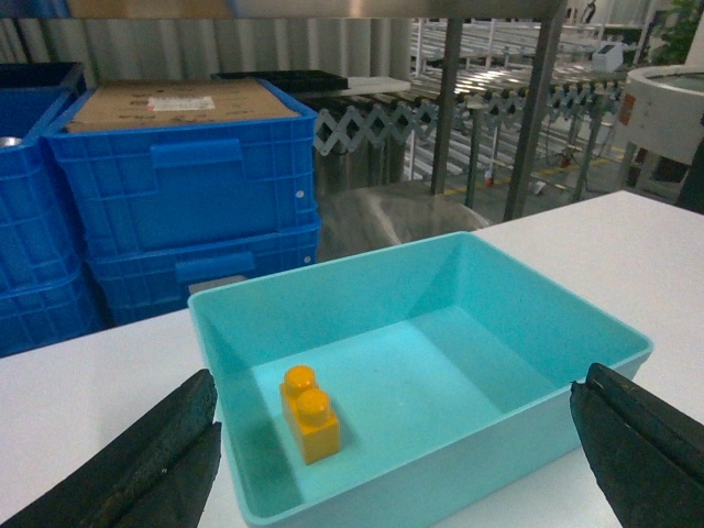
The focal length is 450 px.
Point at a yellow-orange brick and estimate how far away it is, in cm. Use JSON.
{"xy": [310, 411], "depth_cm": 34.6}
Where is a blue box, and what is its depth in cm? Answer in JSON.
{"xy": [441, 364], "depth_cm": 47.9}
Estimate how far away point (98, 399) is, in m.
0.44
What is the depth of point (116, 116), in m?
0.61
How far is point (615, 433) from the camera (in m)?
0.09
